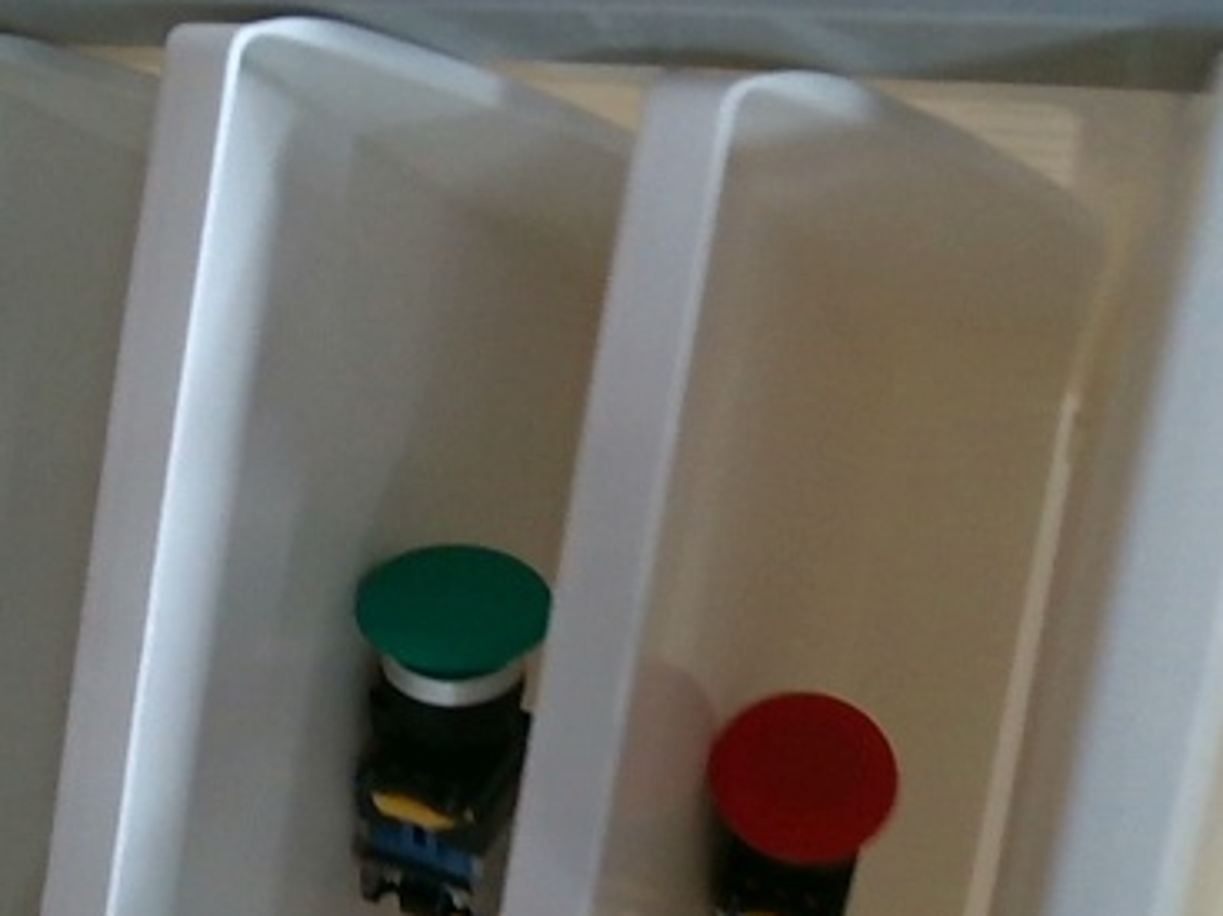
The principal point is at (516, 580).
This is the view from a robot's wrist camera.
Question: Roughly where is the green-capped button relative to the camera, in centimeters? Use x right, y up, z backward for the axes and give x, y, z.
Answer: [-1.4, -0.5, -24.8]

